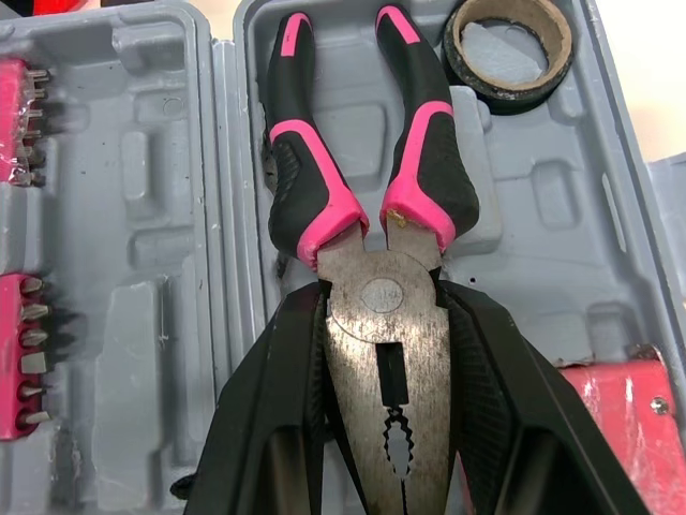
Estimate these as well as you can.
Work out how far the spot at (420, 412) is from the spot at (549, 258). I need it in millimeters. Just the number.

77

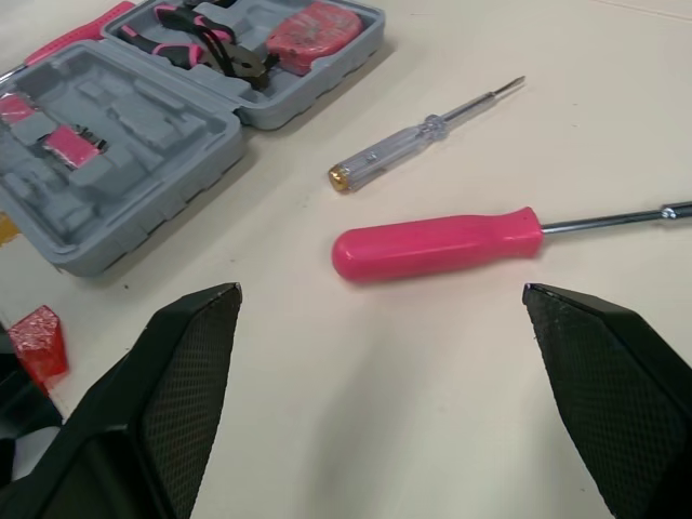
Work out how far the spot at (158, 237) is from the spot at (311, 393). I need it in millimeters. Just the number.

115

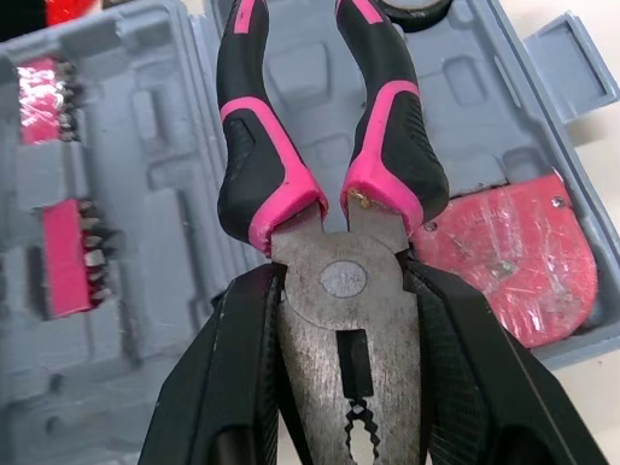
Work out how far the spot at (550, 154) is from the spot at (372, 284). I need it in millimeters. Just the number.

131

